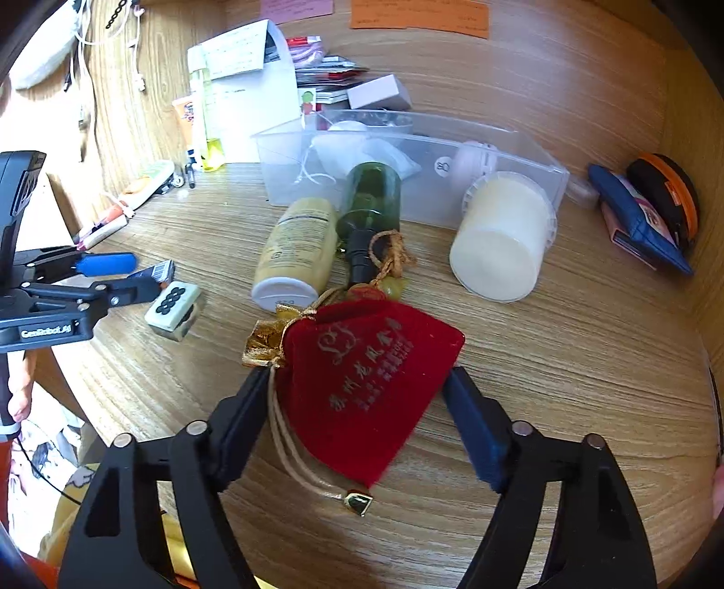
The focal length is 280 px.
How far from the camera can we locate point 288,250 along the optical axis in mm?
153

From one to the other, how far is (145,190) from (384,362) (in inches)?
15.80

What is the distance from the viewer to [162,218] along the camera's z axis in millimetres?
258

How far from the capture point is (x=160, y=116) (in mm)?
293

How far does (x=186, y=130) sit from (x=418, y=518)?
21.66 inches

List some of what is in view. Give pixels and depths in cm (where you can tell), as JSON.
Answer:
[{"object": "red velvet pouch", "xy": [367, 385], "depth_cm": 10.1}, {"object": "clear bin", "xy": [534, 154]}]

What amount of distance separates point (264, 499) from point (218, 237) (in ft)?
0.672

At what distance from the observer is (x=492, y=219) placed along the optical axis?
132mm

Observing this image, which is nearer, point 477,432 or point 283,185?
point 477,432

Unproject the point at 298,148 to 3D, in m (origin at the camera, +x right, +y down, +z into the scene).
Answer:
(-0.049, -0.124, 0.199)

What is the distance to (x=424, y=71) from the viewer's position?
0.996 feet

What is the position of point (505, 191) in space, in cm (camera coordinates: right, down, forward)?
(8.8, -6.6, 14.3)

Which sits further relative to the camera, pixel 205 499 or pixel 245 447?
pixel 245 447

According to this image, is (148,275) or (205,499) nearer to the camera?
(205,499)

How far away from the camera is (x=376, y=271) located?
15.8cm

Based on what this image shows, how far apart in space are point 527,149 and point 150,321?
352 mm

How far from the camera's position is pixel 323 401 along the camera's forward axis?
0.323 ft

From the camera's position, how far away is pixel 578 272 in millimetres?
184
